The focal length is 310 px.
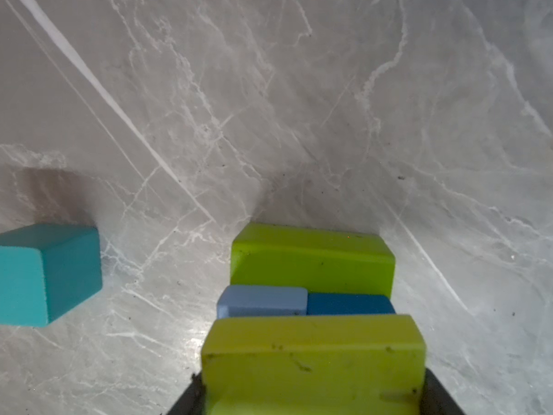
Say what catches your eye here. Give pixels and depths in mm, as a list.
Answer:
- light blue cube (262, 300): 106 mm

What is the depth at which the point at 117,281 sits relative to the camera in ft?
0.516

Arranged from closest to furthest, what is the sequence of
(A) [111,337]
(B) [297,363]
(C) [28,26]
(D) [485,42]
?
(B) [297,363], (D) [485,42], (C) [28,26], (A) [111,337]

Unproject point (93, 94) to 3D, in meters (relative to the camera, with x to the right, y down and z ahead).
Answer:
(-0.077, -0.045, 0.143)

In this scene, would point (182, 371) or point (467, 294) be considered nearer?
point (467, 294)

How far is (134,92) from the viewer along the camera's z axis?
14.1 centimetres

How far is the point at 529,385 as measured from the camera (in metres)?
0.139

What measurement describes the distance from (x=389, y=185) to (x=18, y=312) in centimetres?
15.4

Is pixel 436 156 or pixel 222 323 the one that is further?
pixel 436 156

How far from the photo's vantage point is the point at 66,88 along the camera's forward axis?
0.474 ft

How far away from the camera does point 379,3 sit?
121mm

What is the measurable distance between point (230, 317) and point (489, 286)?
0.119 meters

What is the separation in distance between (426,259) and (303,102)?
0.087m

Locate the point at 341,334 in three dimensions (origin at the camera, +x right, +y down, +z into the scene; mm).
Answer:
(19, 33, 84)

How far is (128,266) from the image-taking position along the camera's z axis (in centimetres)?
15.5

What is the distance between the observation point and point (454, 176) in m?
0.127

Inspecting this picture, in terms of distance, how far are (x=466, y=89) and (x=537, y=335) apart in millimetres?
116

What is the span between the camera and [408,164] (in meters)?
0.129
